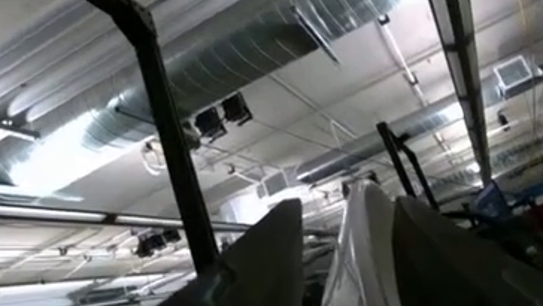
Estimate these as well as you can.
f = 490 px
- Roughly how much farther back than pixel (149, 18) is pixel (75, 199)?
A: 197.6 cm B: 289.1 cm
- A
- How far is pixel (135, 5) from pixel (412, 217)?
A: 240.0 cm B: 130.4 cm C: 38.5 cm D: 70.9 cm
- D
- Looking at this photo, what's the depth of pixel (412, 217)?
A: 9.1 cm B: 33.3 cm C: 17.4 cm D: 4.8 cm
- A
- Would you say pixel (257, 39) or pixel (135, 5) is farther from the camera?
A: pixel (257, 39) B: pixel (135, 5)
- A
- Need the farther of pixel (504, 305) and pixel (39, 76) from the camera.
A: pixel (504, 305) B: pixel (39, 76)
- B
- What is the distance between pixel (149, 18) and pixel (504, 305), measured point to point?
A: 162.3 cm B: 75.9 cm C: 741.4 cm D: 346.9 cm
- B
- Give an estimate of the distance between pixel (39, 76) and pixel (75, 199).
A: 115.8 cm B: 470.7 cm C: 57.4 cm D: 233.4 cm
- A
